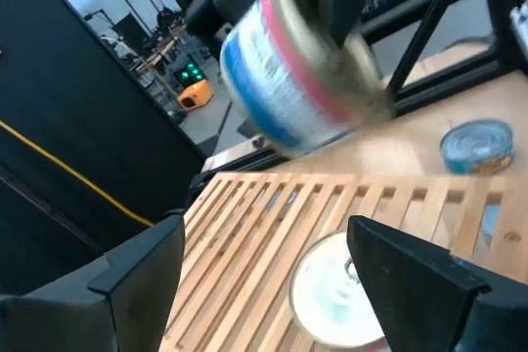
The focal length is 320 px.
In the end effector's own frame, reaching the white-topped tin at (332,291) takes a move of 5cm to the right, 9cm down and 8cm forward.
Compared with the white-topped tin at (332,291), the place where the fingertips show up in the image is higher.
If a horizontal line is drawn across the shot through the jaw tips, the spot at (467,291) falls below it.
